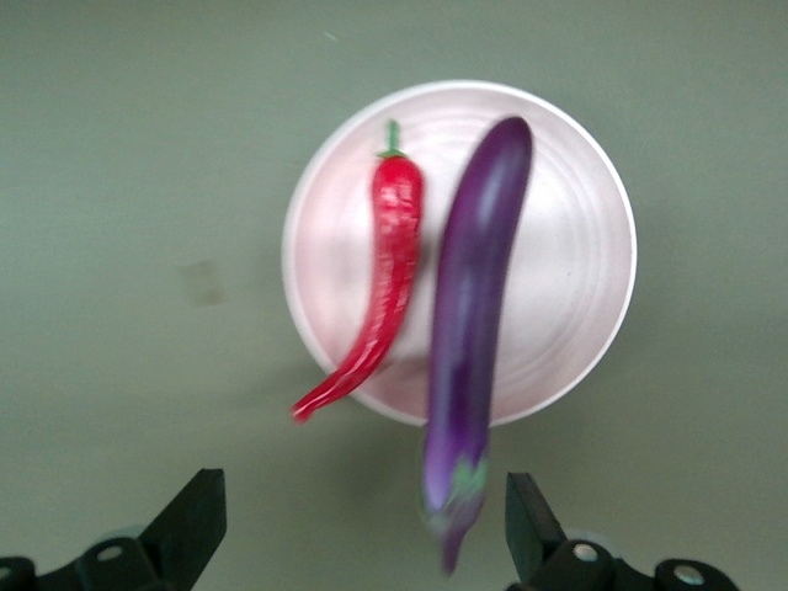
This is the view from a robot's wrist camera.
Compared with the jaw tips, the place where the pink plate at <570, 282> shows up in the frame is higher.
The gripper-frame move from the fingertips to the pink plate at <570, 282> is 11.5 centimetres to the right, 6.2 centimetres up and 13.0 centimetres forward.
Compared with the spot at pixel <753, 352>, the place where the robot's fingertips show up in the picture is lower.
